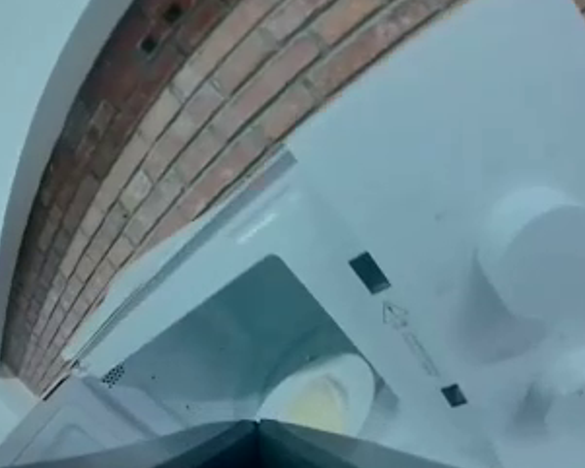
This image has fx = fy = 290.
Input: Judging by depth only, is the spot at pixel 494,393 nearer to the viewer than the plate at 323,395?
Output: yes
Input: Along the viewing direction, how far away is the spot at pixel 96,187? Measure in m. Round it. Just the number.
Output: 0.65
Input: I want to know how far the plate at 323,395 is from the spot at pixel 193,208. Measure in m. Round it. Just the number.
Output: 0.48
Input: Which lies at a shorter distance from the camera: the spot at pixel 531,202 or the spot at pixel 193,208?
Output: spot at pixel 531,202
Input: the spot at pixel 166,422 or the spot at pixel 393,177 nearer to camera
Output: spot at pixel 393,177
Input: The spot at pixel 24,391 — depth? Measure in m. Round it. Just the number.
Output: 1.43
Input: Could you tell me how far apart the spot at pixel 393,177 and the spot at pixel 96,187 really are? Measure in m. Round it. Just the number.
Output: 0.77
